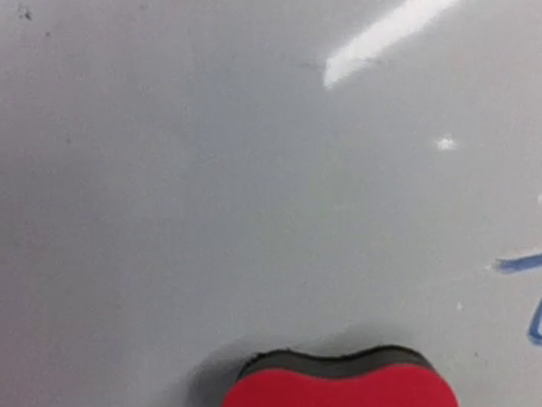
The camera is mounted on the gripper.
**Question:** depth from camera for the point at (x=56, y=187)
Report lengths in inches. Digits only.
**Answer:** 3.4

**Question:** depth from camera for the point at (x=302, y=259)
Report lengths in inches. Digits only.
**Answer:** 3.5

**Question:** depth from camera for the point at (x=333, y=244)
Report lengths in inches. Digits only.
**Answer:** 3.5

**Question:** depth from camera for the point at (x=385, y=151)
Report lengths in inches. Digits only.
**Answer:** 3.3

